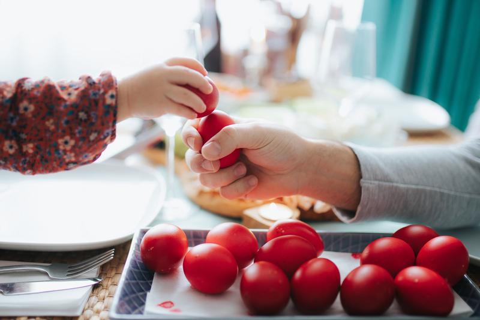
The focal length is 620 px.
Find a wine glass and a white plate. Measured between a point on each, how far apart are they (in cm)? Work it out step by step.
Wine glass: at (173, 126), depth ≈ 74.4 cm
White plate: at (420, 114), depth ≈ 115.1 cm
Difference in the image plane ≈ 41.9 cm
Depth difference = 115.1 − 74.4 = 40.7 cm
Total distance = √(difference in the image plane² + depth difference²) = √(41.9² + 40.7²) = 58.4 cm
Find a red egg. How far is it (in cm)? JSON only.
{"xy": [287, 253], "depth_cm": 54.6}
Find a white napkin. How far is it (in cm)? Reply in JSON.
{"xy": [231, 304], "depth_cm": 52.9}
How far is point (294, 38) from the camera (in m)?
1.487
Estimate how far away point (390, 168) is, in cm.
67.8
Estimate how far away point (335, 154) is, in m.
0.692
